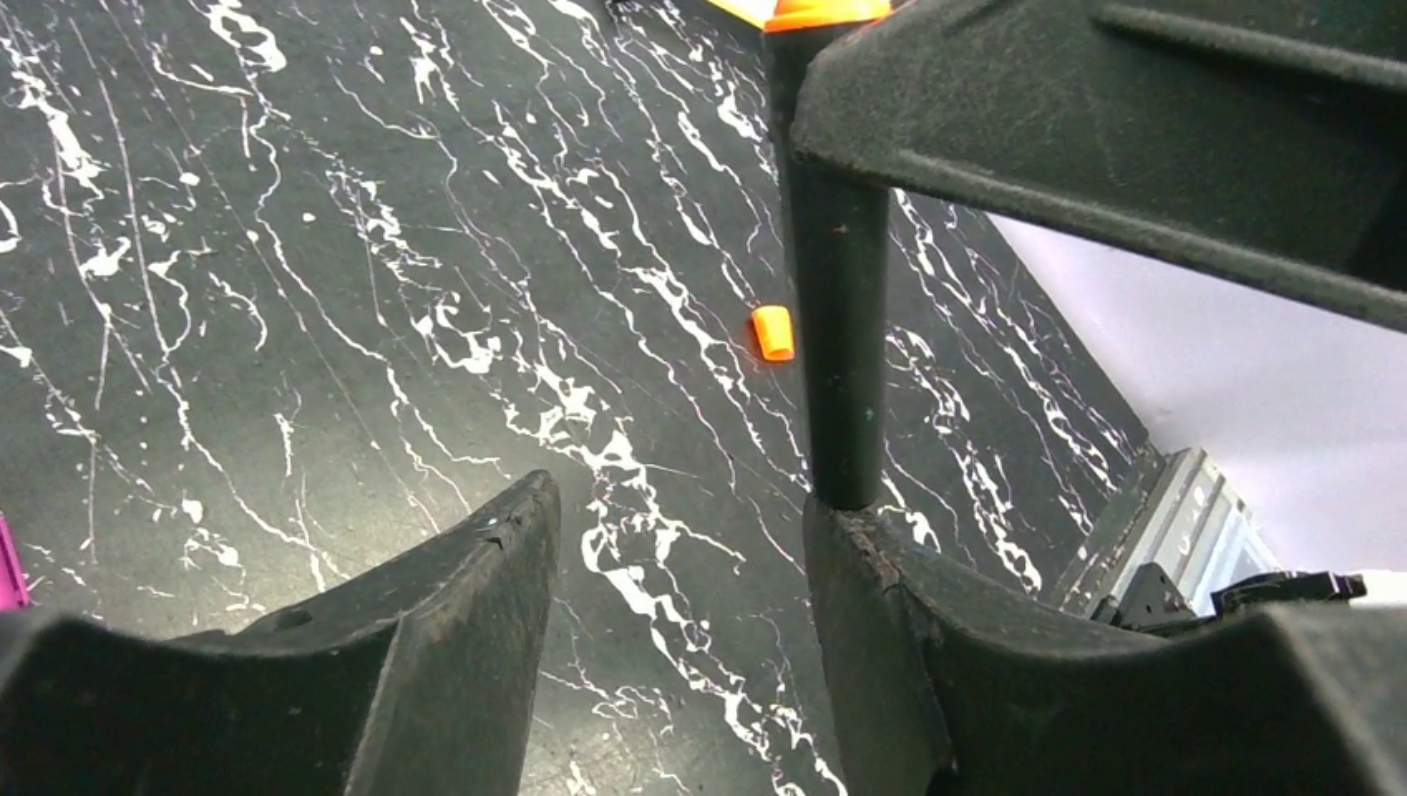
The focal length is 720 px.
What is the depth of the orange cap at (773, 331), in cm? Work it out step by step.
Real size ≈ 3.5 cm
Opposite edges: (768, 306), (779, 360)
Size in the image = √((779 - 768)² + (360 - 306)²) = 55 px
Distance from the camera = focal length · real size / size in the image = 720 · 3.5 / 55 = 45.8 cm
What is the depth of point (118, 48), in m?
0.326
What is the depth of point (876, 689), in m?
0.091
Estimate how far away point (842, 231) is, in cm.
9.7
